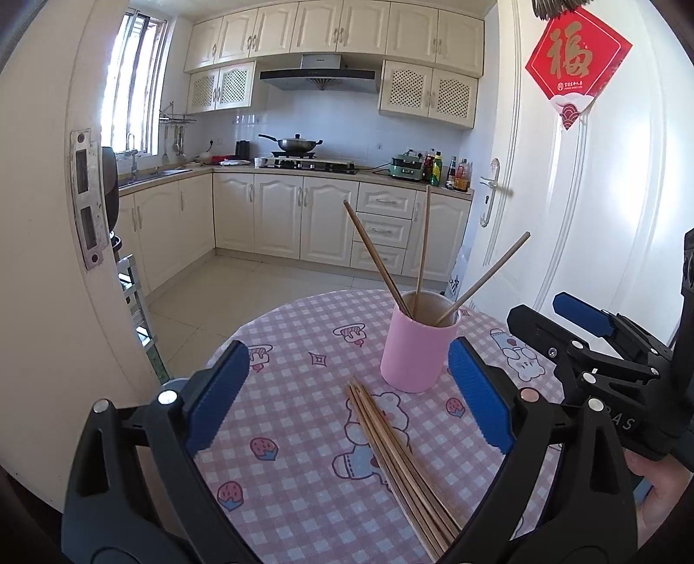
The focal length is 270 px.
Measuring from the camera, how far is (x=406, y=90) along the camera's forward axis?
5.511ft

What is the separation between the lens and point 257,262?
7.016ft

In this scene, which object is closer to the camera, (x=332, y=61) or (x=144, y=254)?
(x=144, y=254)

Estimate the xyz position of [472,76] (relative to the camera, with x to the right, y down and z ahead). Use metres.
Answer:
(0.950, -1.476, 1.521)

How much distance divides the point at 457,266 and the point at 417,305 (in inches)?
47.05

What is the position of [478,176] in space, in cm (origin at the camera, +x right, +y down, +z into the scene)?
(89.8, -63.2, 164.3)

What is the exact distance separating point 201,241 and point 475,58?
2598 millimetres

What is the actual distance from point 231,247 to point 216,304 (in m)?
0.754

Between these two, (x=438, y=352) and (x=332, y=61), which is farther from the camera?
(x=332, y=61)

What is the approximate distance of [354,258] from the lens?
6.711 feet

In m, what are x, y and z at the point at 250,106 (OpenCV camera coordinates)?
(-0.842, -1.371, 1.876)

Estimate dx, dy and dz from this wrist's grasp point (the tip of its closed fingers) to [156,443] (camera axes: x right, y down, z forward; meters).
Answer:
(-0.051, 0.012, -0.085)

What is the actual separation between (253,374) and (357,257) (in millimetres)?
1749

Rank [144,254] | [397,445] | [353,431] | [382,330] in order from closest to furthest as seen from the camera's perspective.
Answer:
1. [397,445]
2. [353,431]
3. [382,330]
4. [144,254]

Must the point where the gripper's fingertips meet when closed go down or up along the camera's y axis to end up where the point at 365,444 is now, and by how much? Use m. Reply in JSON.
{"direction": "down", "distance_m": 0.152}

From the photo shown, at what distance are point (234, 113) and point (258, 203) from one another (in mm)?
1121

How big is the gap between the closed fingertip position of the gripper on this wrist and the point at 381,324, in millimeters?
316

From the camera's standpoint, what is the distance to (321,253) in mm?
2065

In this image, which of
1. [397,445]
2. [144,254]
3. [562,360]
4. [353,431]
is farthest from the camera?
[144,254]

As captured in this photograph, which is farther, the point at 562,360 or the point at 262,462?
the point at 262,462

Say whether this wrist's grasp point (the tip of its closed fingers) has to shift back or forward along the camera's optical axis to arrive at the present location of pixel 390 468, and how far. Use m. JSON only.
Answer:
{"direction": "forward", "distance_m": 0.075}

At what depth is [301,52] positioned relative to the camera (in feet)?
5.076

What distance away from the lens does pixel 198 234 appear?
185.7 centimetres

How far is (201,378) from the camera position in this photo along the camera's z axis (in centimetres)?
7.7

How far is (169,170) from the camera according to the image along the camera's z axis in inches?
69.01

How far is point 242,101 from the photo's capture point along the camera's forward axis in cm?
184.5

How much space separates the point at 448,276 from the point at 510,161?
1.364m
